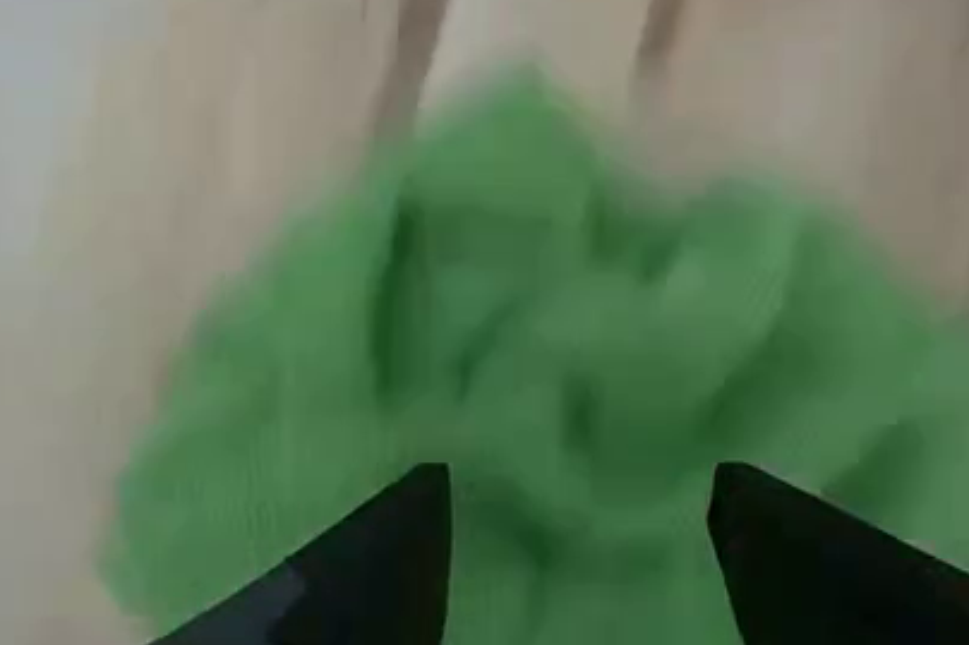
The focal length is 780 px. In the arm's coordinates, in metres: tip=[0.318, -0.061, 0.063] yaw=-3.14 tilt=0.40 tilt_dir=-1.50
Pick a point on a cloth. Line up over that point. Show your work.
Cloth: at (586, 358)
Spot straight below the gripper: (574, 466)
Gap right in the image ≈ 0.002 m
Gap up in the image ≈ 0.025 m
Image right, in the arm's axes = (cos(yaw), sin(yaw)) = (cos(-3.14), sin(-3.14)) = (-1.000, -0.002)
Image up, in the arm's axes = (-sin(yaw), cos(yaw)) = (0.002, -1.000)
Move = gap right × image right + gap up × image up = 0.002 × (-1.000, -0.002) + 0.025 × (0.002, -1.000) = (-0.002, -0.025) m
New position = tip + move = (0.318, -0.061) + (-0.002, -0.025) = (0.316, -0.086) m
Distance to move = √((-0.002)² + (-0.025)²) = 0.025 m
Lined up to begin with (within 0.02 m)? 0.025 ≥ 0.02, so no
